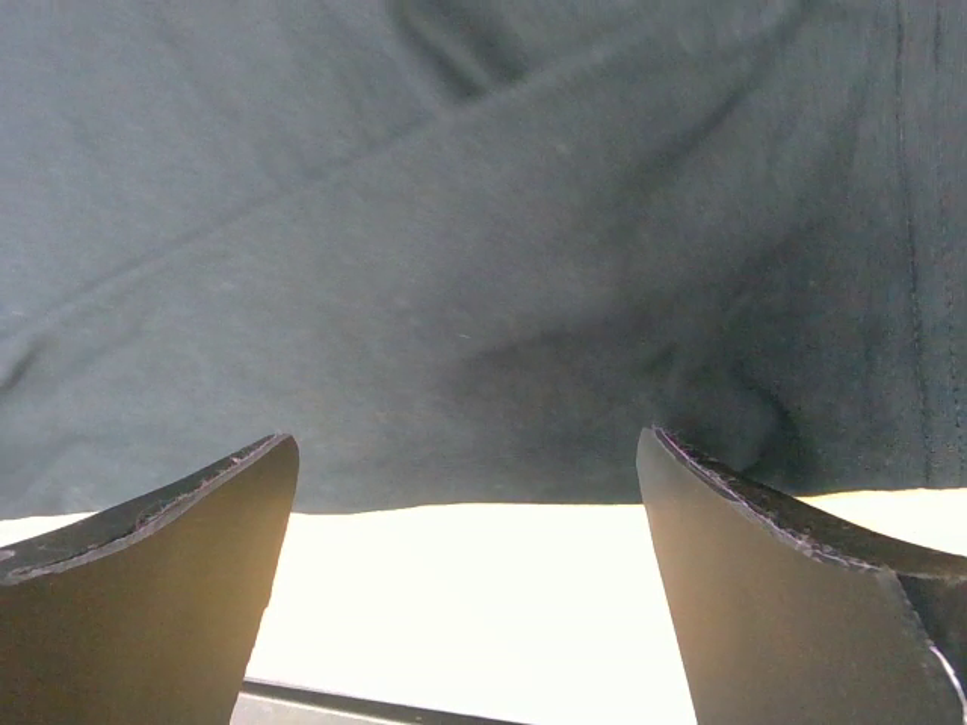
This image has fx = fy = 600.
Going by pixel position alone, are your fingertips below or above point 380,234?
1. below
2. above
1.

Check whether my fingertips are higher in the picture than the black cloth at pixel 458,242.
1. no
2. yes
1.

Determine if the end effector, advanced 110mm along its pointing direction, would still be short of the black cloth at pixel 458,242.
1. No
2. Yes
1.

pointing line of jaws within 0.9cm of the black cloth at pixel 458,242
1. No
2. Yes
1.

